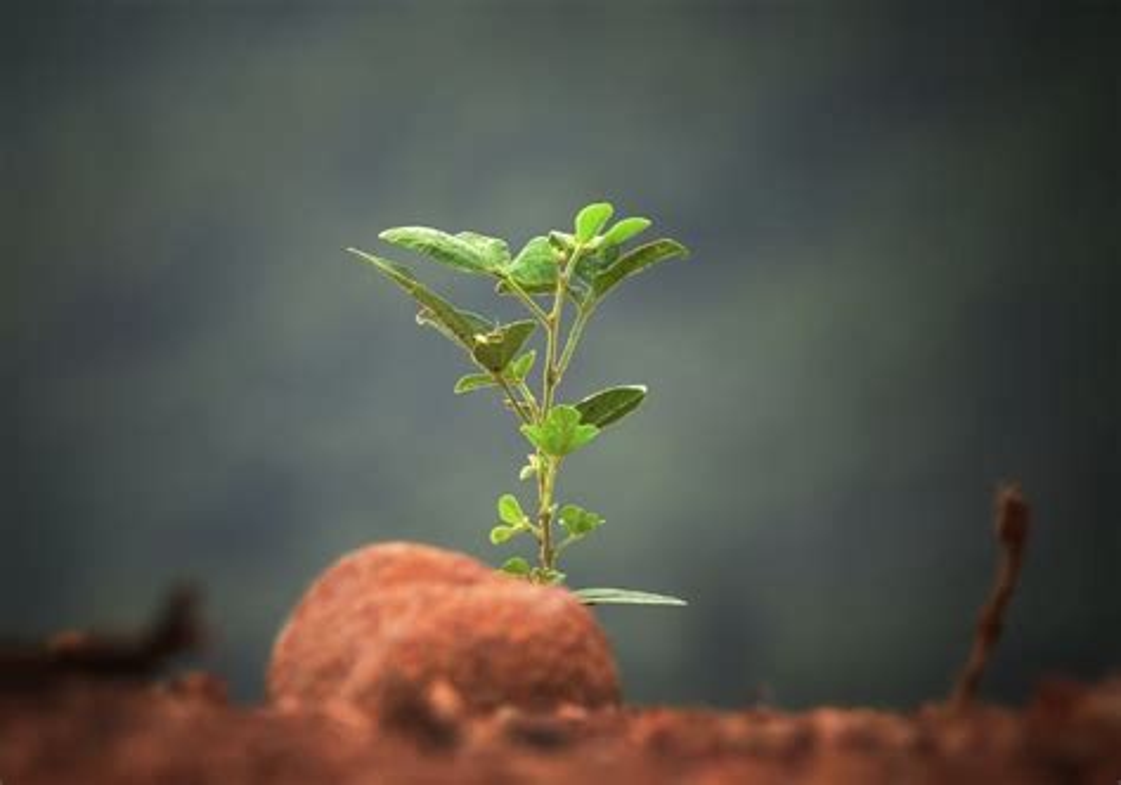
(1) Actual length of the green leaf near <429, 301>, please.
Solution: 3.1 cm
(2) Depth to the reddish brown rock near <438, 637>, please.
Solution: 30.3 cm
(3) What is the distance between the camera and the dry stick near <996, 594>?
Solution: 29.4 cm
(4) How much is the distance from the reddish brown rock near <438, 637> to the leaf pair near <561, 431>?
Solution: 7.1 cm
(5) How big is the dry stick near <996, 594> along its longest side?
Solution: 3.5 cm
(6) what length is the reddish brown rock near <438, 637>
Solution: 5.5 cm
